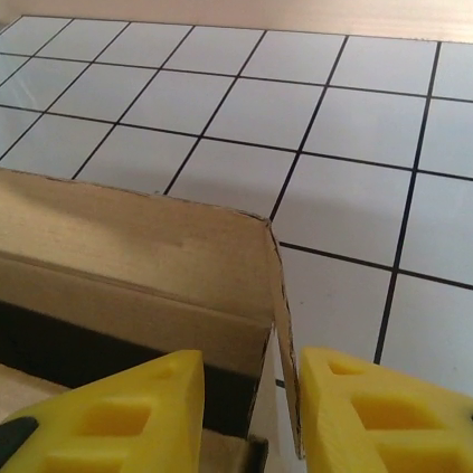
The camera is separated from the box itself at pixel (67, 282) by 6 inches.
Relative to the gripper, the box itself at pixel (67, 282) is on the left.
